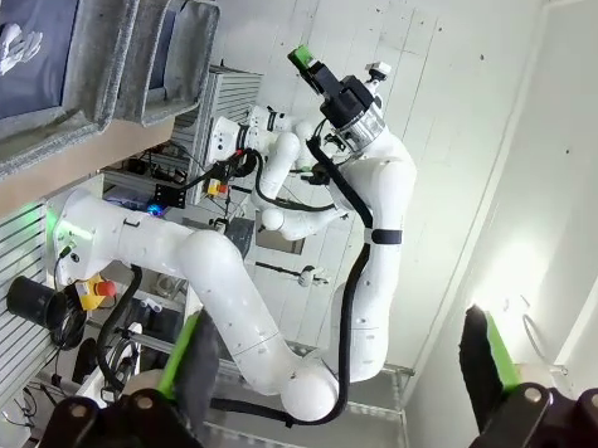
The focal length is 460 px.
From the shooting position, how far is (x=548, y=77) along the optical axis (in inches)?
115.86

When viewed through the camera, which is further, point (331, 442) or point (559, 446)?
point (331, 442)

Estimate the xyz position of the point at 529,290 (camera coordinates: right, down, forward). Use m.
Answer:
(1.438, 0.428, 2.591)

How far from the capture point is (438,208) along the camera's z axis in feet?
12.295

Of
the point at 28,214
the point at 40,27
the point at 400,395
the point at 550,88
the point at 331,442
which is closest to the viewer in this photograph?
the point at 40,27

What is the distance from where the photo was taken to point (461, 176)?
3.637 metres

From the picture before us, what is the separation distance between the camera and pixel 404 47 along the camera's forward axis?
3379 millimetres

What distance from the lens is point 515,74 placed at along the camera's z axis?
3331mm

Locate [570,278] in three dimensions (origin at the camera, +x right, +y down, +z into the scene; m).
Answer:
(1.461, 0.311, 2.148)

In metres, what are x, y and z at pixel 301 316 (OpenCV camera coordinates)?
(0.021, 0.841, 4.091)

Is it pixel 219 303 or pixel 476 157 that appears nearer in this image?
pixel 219 303

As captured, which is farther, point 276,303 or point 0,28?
point 276,303

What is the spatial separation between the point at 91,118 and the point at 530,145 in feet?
10.524

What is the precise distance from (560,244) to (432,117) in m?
1.608

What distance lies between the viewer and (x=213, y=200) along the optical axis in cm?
240.7

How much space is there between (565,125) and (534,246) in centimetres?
82.0

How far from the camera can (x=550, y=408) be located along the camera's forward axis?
0.091m

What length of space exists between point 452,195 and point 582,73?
5.092 ft

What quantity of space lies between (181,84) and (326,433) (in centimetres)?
339.2

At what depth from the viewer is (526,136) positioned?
10.289 ft

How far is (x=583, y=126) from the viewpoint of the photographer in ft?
7.663

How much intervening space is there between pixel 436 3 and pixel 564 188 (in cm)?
182.1

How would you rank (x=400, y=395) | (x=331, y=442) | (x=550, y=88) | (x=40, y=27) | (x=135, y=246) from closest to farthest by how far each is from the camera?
(x=40, y=27), (x=135, y=246), (x=550, y=88), (x=331, y=442), (x=400, y=395)
